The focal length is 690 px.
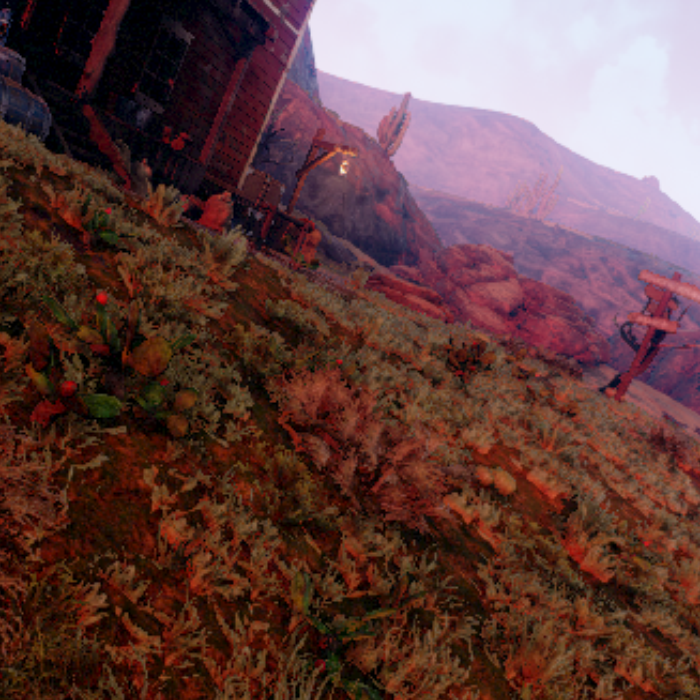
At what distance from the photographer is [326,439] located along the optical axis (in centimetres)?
442

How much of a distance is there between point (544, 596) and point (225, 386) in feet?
7.81

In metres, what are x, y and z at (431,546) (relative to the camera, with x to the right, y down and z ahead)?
(0.43, 1.09, 3.92)

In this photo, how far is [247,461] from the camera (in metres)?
3.74

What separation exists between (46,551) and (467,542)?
296 centimetres

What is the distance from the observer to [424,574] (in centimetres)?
386

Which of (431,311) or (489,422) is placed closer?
(489,422)

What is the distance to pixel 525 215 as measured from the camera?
237 ft

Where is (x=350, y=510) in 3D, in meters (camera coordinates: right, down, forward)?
(-0.02, 0.89, 3.88)

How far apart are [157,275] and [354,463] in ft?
6.68

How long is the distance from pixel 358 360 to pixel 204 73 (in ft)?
34.4

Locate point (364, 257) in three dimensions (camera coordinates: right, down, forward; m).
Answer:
(0.51, -3.96, 29.38)

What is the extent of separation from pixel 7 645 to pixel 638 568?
5.12 meters

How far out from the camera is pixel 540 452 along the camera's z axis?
7.01m

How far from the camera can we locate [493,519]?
16.4 feet

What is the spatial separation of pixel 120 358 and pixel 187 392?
1.39 feet

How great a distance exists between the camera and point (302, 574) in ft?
9.12

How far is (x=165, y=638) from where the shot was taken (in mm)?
2467

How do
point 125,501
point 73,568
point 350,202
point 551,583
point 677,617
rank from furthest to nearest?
point 350,202 → point 677,617 → point 551,583 → point 125,501 → point 73,568

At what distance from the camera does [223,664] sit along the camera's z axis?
2546 millimetres

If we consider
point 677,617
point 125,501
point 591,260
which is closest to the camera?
point 125,501

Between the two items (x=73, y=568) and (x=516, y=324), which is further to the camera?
(x=516, y=324)

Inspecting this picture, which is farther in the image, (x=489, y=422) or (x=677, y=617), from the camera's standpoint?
(x=489, y=422)
